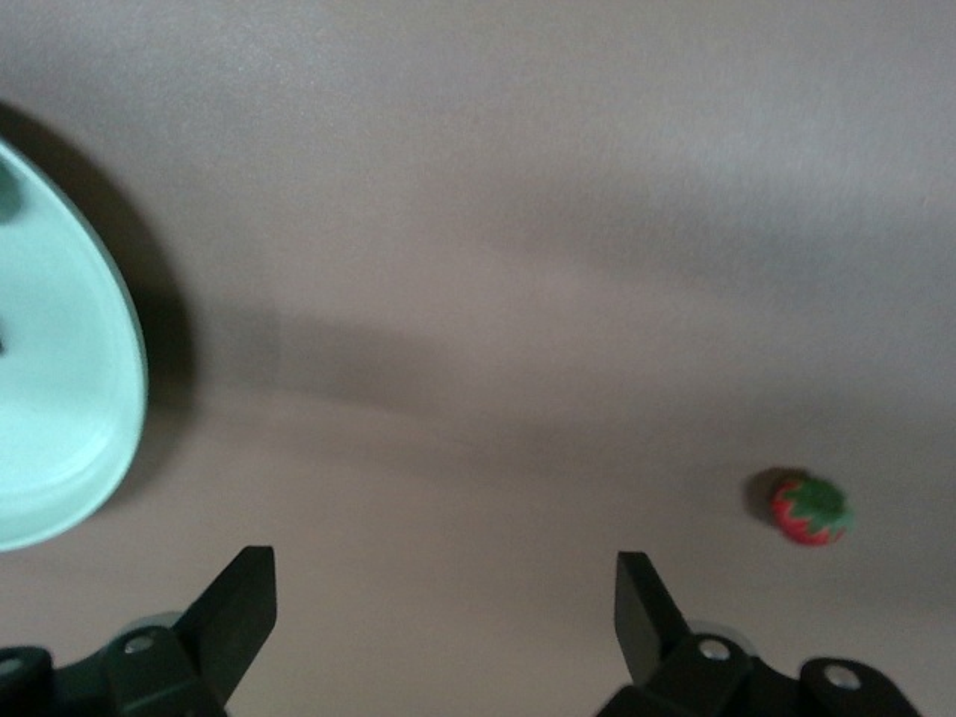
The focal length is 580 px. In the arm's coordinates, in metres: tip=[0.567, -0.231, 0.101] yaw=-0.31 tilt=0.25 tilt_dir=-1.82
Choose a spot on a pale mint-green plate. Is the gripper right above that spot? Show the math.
Pale mint-green plate: at (70, 339)
Going straight down, the gripper lands at: (455, 424)
Offset right in the image: about -0.160 m
Offset up in the image: about 0.046 m
Image right, in the arm's axes = (cos(yaw), sin(yaw)) = (cos(-0.31), sin(-0.31)) = (0.952, -0.305)
Image up, in the arm's axes = (-sin(yaw), cos(yaw)) = (0.305, 0.952)
Move = offset right * image right + offset up * image up = -0.160 * (0.952, -0.305) + 0.046 * (0.305, 0.952) = (-0.138, 0.093) m
Target = tip + move = (0.567, -0.231) + (-0.138, 0.093) = (0.429, -0.138) m
Distance to move = sqrt((-0.138)^2 + 0.093^2) = 0.166 m
Lined up (within 0.02 m)? 0.166 >= 0.02, so no
